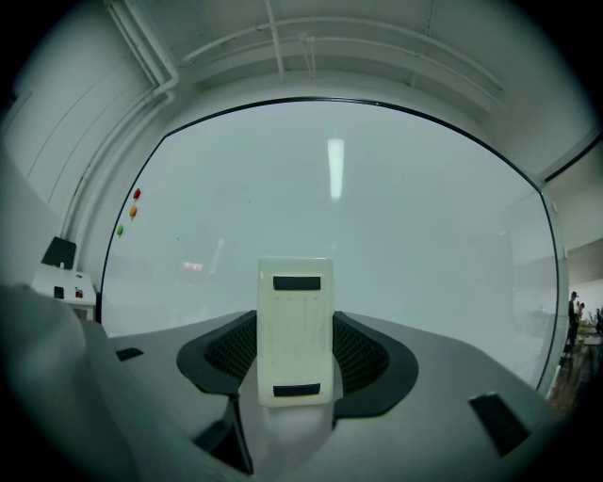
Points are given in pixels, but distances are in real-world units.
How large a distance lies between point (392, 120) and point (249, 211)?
25.3 cm

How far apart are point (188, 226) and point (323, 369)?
20.9 centimetres

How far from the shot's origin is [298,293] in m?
0.089

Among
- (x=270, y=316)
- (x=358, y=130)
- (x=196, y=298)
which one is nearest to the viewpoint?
(x=270, y=316)

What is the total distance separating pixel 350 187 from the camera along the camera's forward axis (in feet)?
0.442

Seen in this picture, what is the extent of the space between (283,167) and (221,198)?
0.277 feet

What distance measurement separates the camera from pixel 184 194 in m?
0.179

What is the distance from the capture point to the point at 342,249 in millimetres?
119

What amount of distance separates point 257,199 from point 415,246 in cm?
16.4

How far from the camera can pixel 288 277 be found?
0.298 ft

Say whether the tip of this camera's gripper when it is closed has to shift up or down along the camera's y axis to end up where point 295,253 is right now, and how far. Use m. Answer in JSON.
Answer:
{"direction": "up", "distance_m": 0.042}

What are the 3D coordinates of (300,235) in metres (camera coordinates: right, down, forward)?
(-0.001, -0.005, 0.129)

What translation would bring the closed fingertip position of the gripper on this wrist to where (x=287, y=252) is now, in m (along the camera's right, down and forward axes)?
(-0.005, -0.042, 0.019)

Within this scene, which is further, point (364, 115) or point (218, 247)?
point (364, 115)

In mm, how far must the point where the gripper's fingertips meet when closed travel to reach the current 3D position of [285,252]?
47

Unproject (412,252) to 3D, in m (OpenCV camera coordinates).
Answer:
(0.099, 0.011, 0.107)

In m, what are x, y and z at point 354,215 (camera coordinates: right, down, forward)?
(0.050, -0.024, 0.126)

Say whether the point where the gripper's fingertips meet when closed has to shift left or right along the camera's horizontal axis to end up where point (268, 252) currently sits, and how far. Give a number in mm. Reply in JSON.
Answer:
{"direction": "left", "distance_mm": 23}

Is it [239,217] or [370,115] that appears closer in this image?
[239,217]

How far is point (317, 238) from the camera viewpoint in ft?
0.411

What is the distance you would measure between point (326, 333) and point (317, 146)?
0.195m

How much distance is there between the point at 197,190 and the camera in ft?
0.570

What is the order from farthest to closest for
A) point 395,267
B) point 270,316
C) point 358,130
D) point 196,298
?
point 358,130 > point 196,298 > point 395,267 > point 270,316

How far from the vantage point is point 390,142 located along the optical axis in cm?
14.5

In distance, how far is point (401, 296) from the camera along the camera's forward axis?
0.099 metres

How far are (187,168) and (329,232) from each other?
0.891 ft

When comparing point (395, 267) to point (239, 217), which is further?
point (239, 217)
